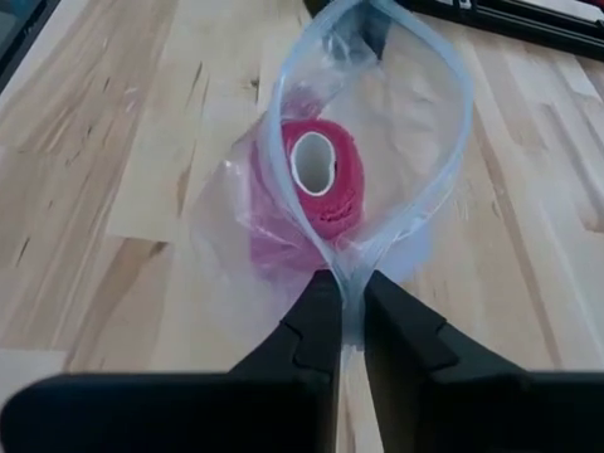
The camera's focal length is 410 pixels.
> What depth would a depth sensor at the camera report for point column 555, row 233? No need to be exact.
Approximately 36 cm.
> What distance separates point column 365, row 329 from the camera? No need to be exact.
Approximately 9 cm.
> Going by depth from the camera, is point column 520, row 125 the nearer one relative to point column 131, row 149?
No.
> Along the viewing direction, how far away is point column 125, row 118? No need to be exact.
Approximately 31 cm.
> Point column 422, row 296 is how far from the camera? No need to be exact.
Approximately 29 cm.
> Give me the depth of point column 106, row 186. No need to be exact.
Approximately 28 cm.
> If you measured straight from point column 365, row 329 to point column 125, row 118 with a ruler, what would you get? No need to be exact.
Approximately 29 cm.
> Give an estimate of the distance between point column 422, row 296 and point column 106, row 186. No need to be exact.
Approximately 23 cm.
